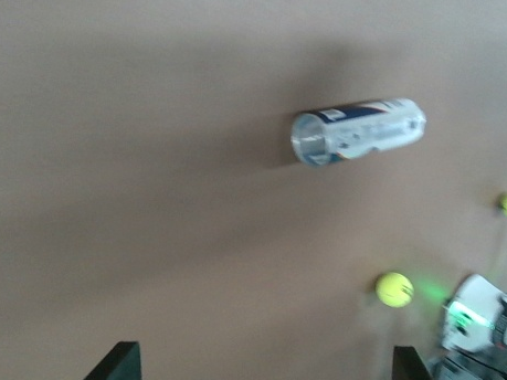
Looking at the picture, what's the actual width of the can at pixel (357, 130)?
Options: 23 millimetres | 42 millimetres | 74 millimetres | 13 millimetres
74 millimetres
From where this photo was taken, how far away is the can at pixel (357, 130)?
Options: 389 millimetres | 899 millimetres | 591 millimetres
591 millimetres
